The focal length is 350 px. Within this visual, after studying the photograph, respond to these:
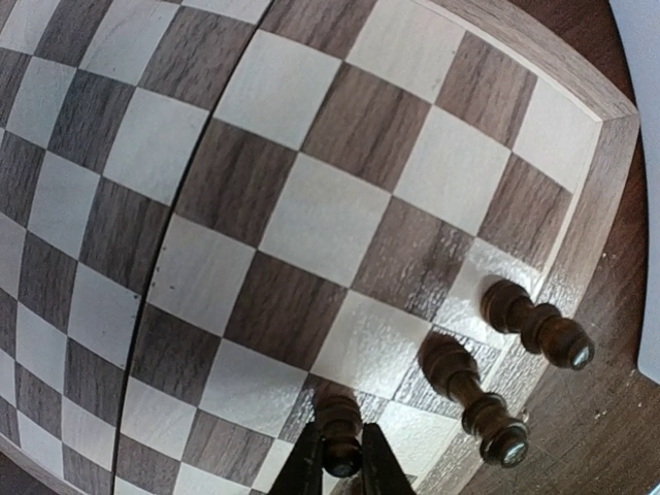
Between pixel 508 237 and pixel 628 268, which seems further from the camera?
pixel 628 268

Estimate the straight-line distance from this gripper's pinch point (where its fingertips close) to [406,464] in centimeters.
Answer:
4.4

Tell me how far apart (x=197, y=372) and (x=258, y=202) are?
0.060 meters

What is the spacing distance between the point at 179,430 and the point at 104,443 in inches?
1.67

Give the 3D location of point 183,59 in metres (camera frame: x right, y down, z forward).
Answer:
(-0.048, -0.061, 0.088)

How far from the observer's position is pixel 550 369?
0.142 metres

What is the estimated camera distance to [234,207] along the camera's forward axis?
0.097 meters

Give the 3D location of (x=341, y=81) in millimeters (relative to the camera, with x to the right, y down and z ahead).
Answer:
(1, -51, 92)

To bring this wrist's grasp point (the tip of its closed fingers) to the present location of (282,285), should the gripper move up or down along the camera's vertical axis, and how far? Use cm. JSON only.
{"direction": "up", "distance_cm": 4.5}

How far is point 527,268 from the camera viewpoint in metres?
0.106

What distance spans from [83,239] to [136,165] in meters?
0.033

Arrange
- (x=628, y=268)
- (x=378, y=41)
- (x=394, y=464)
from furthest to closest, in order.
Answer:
(x=628, y=268) → (x=378, y=41) → (x=394, y=464)

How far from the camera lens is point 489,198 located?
0.331 feet

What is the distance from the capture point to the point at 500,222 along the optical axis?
102 mm

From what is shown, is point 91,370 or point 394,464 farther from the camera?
point 91,370

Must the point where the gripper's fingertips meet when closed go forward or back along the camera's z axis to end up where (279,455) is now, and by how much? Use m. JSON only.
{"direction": "forward", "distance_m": 0.019}

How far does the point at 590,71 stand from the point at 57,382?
243mm

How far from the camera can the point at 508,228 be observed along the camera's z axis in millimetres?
103

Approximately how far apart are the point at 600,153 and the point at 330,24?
0.346 ft

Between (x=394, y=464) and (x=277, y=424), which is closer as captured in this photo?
(x=394, y=464)

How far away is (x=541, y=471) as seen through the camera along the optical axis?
0.155 metres

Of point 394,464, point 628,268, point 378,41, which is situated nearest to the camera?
point 394,464

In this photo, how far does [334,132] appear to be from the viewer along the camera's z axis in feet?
0.311

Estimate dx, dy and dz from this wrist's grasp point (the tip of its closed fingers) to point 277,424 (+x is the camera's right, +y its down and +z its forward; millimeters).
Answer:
(-22, 5, 17)

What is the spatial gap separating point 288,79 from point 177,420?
0.395ft

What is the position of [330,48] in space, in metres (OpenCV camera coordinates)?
(-0.003, -0.062, 0.090)

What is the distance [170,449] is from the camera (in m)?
0.110
